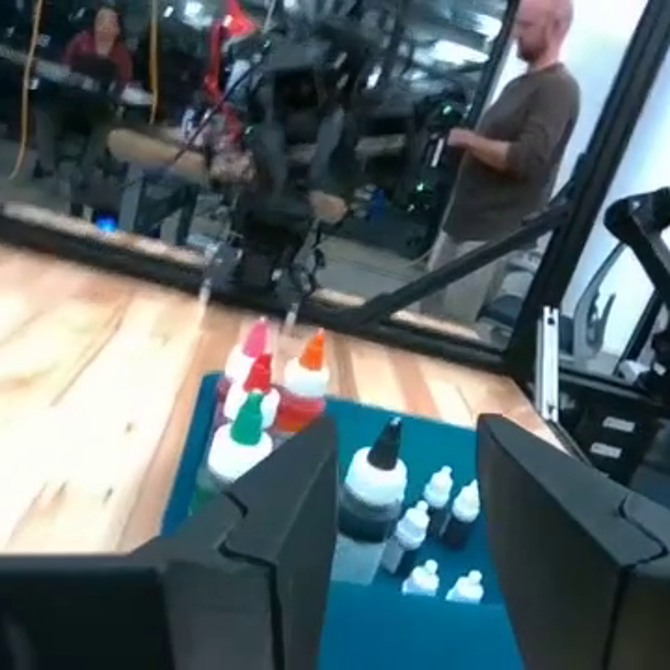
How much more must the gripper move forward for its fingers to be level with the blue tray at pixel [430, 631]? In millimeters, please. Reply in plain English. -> The blue tray is 112 millimeters ahead.
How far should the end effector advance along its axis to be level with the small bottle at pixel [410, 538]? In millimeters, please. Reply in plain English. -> 205 millimeters ahead.
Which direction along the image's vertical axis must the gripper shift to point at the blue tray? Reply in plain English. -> Camera frame says down.
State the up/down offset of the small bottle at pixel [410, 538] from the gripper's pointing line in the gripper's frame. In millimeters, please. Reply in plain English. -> Should be 181 millimeters down.
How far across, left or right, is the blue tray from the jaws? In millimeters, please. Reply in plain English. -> Probably 22 millimeters to the right.
